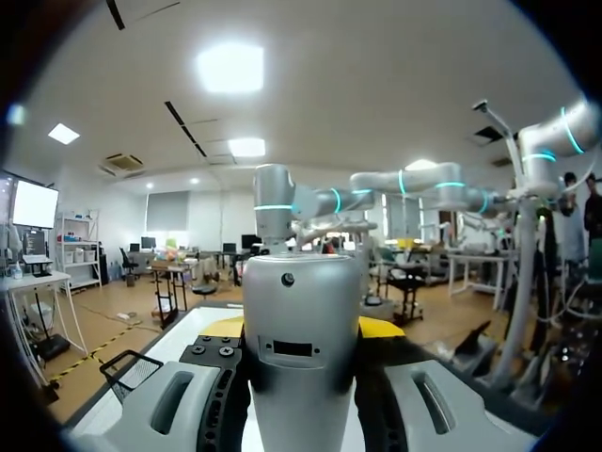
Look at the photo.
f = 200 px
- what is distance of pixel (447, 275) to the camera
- 3.69 metres.
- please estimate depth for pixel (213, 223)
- 4.74 metres.
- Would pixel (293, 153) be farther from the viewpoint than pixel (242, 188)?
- Nope.
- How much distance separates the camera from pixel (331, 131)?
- 2.73 metres.
